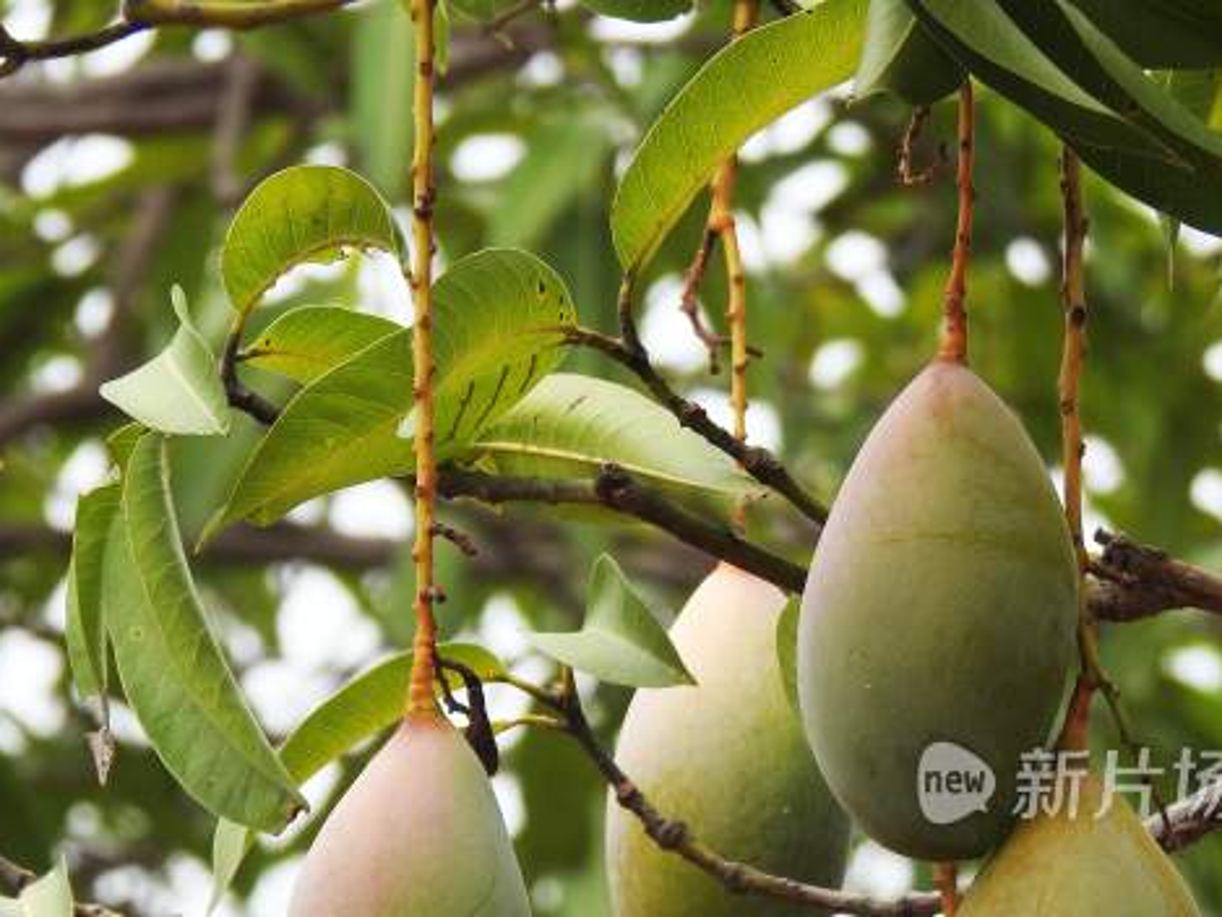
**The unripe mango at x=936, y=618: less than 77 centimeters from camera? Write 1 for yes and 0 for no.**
0

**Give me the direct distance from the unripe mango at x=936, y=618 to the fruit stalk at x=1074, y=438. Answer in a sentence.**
It's about 8.9 centimeters.

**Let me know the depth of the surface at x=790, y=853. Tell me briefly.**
Maybe 116.2 centimeters.

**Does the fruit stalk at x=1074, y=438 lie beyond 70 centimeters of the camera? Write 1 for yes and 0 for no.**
1

